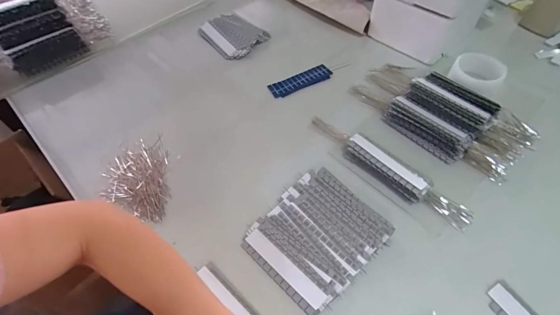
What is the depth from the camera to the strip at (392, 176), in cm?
48.0
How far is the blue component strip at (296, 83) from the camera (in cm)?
61.9
